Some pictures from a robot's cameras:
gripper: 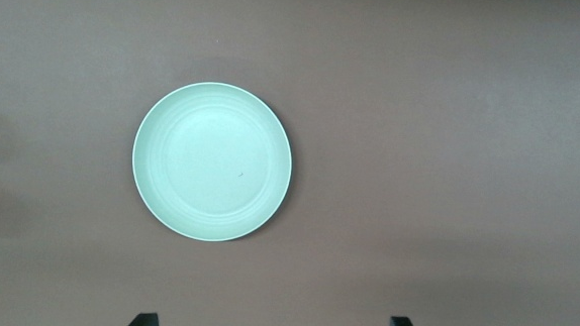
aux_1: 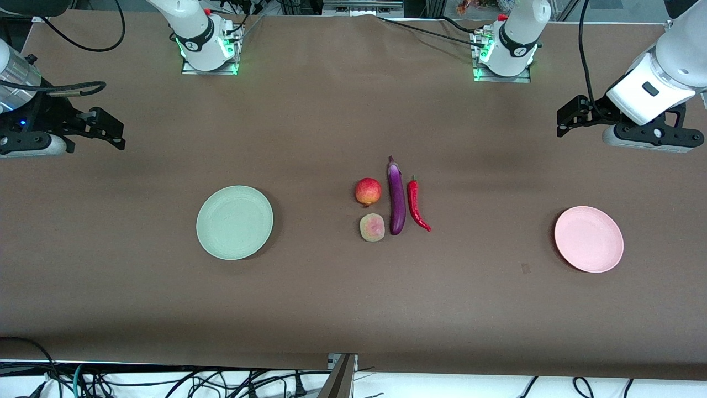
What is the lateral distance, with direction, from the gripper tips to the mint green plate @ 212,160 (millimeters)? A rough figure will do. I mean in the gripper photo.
Left: 118 mm
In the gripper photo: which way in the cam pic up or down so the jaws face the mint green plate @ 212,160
Up
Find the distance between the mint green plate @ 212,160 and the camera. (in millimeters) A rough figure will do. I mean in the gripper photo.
About 574 mm
